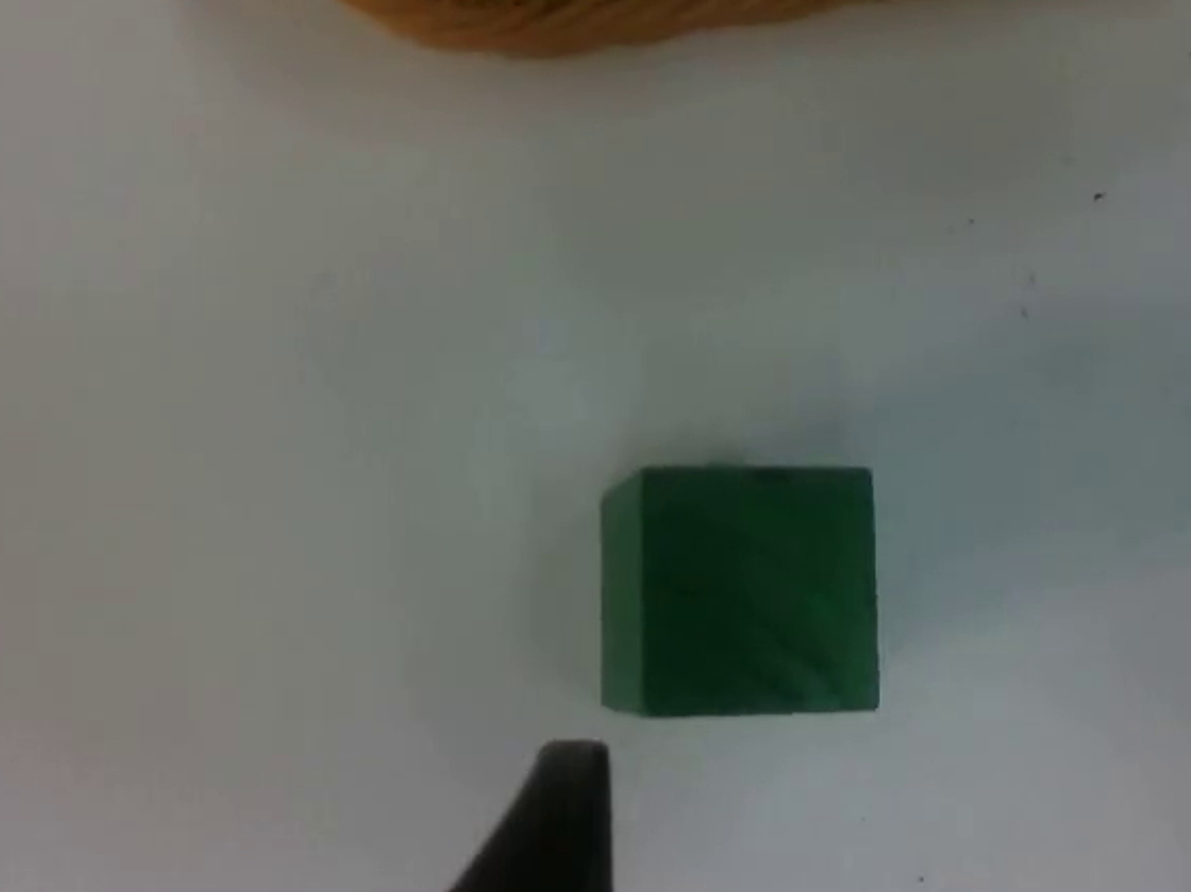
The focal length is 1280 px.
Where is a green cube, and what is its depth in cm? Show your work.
Location: (738, 569)
Opposite edges: (740, 468), (740, 713)
Span in the image = 713 − 468 = 245 px
Actual span ≈ 4.8 cm
Depth = focal length × actual span / span in the image = 1280 × 4.8 / 245 = 25.1 cm
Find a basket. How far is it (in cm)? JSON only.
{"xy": [498, 3], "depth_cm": 24.4}
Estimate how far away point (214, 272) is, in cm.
29.3
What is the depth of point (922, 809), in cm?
30.5
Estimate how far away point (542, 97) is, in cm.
31.3
